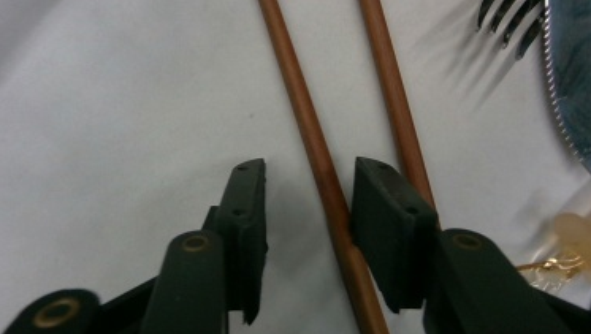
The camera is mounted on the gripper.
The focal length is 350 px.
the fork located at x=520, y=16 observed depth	11.7 centimeters
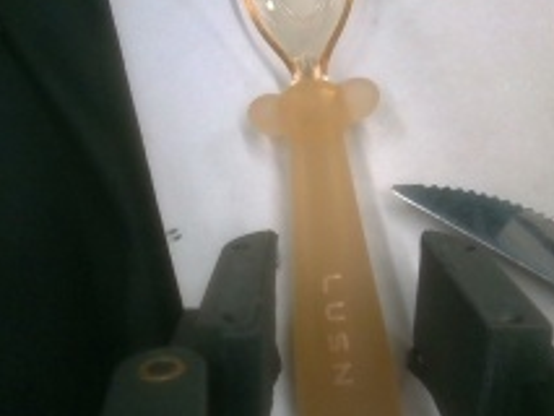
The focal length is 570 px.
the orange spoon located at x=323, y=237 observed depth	10.5 centimeters
